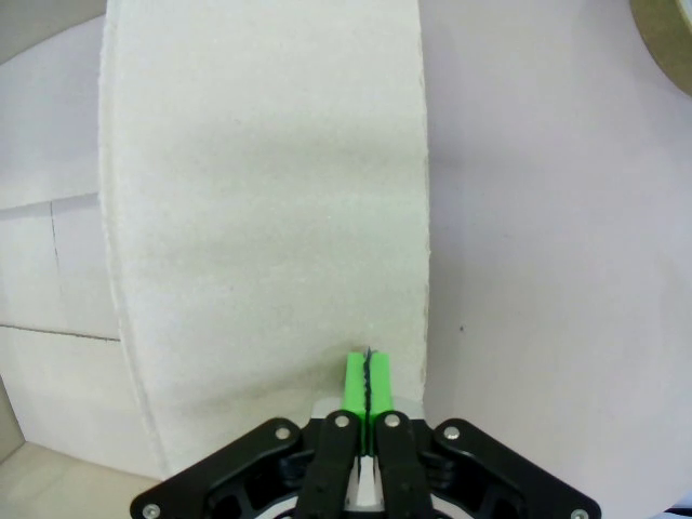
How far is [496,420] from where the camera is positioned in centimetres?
22.8

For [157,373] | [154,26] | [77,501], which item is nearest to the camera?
[154,26]

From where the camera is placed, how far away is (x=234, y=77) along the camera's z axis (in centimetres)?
12.7

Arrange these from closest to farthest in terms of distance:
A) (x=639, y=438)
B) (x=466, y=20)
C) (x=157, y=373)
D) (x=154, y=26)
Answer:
(x=154, y=26)
(x=157, y=373)
(x=466, y=20)
(x=639, y=438)

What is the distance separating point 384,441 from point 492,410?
164 mm

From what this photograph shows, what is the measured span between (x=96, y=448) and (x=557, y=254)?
0.368m

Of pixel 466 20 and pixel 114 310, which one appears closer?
pixel 466 20

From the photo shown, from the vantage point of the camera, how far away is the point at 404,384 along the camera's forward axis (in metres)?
0.163

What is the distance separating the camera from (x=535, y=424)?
228 mm

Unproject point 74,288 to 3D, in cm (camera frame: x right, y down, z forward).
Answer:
(-18.6, 1.2, 21.8)

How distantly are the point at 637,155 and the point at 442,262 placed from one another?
15.0cm

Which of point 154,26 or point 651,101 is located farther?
point 651,101

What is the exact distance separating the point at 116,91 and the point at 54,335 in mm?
205

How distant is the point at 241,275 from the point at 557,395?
21.4 cm

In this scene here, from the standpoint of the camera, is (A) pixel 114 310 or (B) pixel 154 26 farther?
(A) pixel 114 310

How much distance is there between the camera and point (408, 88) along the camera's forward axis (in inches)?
5.35

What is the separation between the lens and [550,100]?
0.608 ft

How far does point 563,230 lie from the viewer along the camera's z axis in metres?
0.201

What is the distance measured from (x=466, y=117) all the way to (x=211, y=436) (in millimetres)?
205

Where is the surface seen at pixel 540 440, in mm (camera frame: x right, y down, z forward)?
(137, 121, 231)

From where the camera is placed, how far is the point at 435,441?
9.5cm

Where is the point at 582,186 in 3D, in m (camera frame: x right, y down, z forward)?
(0.139, -0.049, 0.195)

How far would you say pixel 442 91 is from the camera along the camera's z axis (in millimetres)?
188
